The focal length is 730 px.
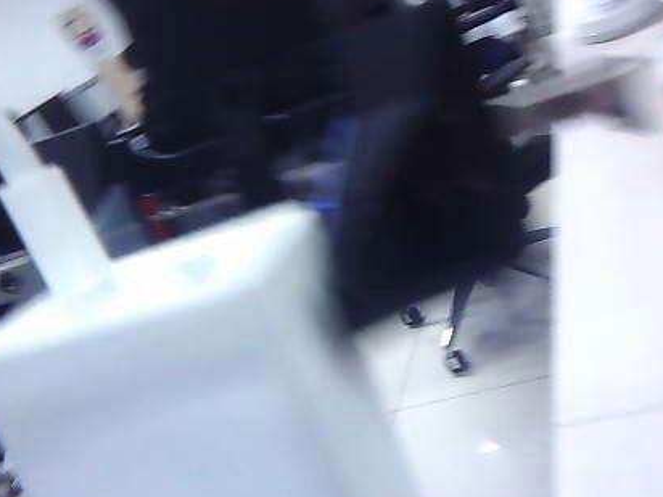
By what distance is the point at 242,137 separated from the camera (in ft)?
0.595

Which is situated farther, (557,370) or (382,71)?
(557,370)

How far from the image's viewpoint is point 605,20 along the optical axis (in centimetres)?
157.6

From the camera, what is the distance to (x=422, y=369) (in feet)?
6.702

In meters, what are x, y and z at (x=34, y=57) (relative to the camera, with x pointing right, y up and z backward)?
(-1.575, 1.015, -3.898)

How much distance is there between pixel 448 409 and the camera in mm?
1836

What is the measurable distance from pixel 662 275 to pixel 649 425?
22.0 cm

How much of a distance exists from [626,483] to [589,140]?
72.6cm

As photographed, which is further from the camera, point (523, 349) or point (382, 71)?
point (523, 349)

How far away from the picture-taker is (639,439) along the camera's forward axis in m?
0.588

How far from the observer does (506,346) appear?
193.8 centimetres

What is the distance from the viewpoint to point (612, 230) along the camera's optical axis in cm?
88.9

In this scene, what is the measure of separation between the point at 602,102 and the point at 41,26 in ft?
13.756

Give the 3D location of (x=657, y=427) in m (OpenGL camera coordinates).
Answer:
(0.262, -0.144, -0.592)

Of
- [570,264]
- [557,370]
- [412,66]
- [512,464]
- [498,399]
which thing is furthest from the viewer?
[498,399]

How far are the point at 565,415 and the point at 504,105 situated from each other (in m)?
0.548

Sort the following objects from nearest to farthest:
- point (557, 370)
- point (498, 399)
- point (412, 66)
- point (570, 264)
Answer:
point (412, 66) < point (557, 370) < point (570, 264) < point (498, 399)

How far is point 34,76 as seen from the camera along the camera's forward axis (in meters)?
3.917

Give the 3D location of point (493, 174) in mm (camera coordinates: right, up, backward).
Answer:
(34, 16, -155)

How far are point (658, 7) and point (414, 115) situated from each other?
159.5 cm

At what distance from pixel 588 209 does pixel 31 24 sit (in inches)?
143.88

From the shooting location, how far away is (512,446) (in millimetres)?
1614
